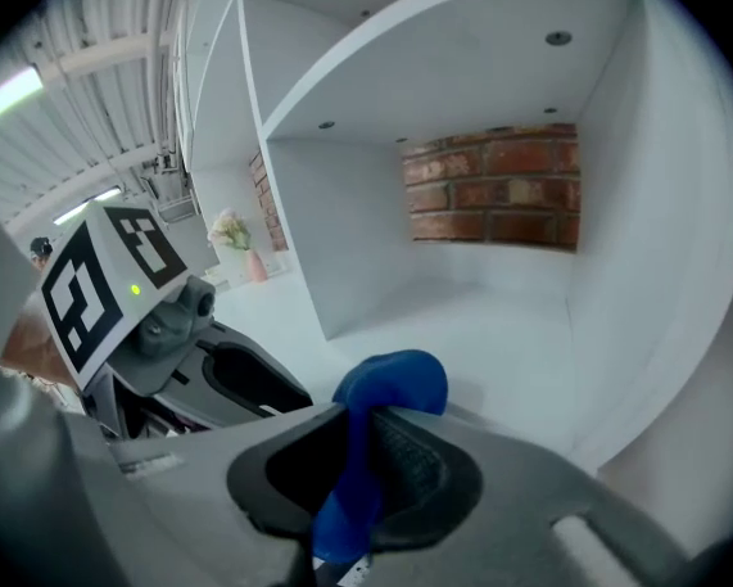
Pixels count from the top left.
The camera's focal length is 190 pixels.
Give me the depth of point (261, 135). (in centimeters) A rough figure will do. about 14 centimeters
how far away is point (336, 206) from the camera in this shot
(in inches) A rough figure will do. about 8 inches
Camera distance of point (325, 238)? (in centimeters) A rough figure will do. about 21 centimeters
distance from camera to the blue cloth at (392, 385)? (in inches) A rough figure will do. about 4 inches
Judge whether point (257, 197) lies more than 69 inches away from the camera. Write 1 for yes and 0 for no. 0
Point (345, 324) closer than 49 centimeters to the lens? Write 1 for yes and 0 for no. 1
